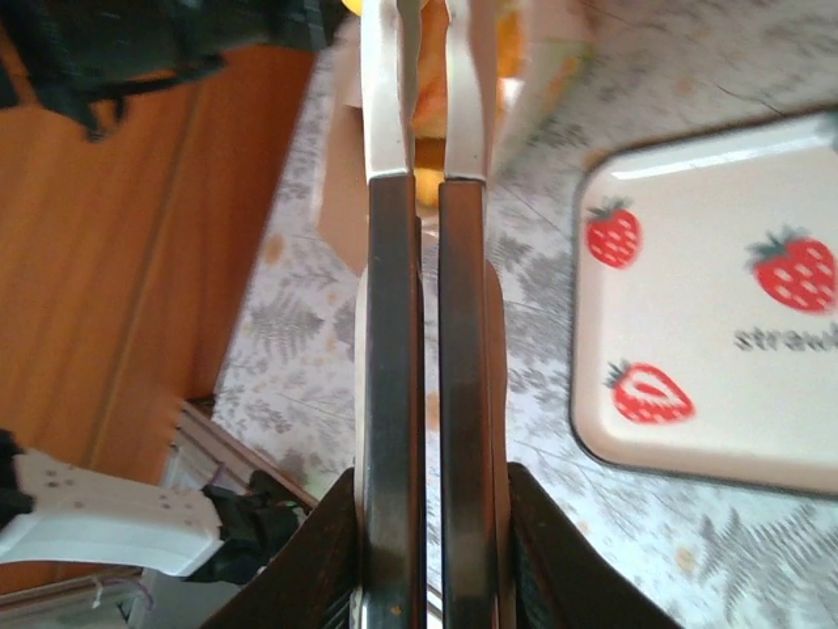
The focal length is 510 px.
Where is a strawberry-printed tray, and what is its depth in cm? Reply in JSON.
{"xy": [705, 341], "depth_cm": 38.4}
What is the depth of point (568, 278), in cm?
46.1
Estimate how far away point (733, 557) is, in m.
0.355
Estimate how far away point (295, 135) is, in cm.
75.0
